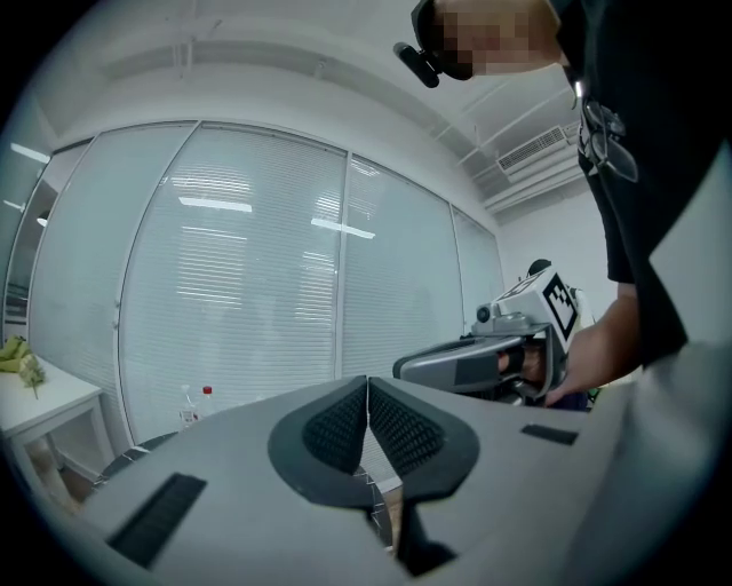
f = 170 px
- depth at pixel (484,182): 211.0 cm
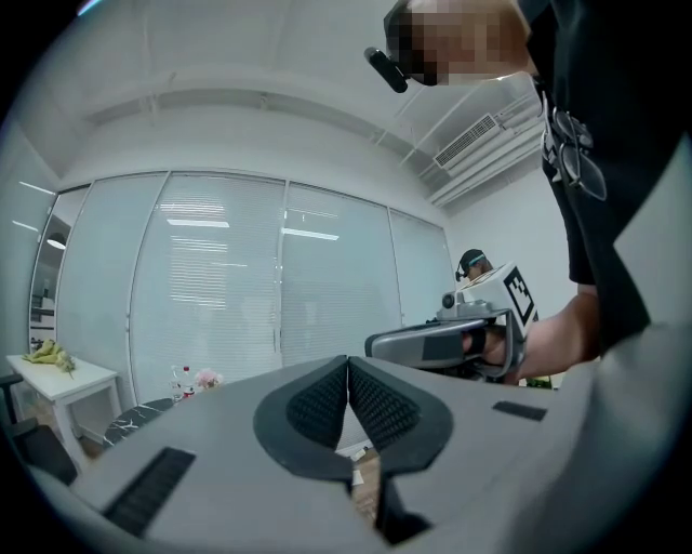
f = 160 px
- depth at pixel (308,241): 129.4 cm
